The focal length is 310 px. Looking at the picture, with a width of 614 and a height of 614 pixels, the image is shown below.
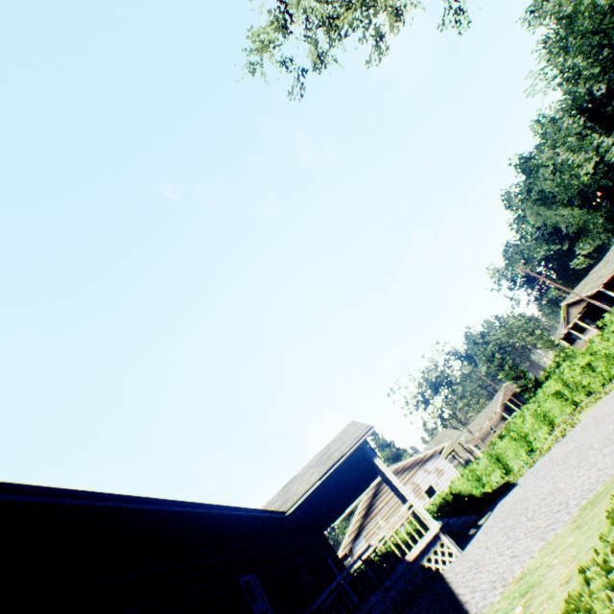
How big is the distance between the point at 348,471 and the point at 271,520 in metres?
4.41

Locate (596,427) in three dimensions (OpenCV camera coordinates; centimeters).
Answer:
(947, 394, 1005)

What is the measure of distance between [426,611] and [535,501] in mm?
3836

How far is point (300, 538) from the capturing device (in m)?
14.6

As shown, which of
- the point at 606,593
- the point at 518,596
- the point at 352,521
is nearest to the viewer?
the point at 606,593

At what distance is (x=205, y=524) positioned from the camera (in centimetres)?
716

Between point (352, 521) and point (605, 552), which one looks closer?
point (605, 552)

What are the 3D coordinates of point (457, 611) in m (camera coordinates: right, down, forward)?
(2.71, 5.51, 5.55)

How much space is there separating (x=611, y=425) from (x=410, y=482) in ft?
61.6

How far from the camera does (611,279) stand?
137ft

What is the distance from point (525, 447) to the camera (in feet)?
69.7

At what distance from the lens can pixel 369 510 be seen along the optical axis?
2386cm

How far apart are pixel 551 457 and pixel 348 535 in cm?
1752

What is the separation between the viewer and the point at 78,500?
4.00m

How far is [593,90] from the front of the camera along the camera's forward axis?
4316 cm

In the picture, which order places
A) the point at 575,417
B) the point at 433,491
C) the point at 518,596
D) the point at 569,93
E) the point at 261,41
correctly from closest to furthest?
the point at 518,596
the point at 261,41
the point at 575,417
the point at 433,491
the point at 569,93

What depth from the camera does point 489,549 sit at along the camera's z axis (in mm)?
7402

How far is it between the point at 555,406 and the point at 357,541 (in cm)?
1764

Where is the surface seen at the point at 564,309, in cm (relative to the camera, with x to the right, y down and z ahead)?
(3731, 35, 4447)

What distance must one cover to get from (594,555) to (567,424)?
15876mm

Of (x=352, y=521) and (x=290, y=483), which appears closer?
(x=290, y=483)

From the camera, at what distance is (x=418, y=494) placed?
23.6 meters

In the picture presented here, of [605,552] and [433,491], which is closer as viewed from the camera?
[605,552]
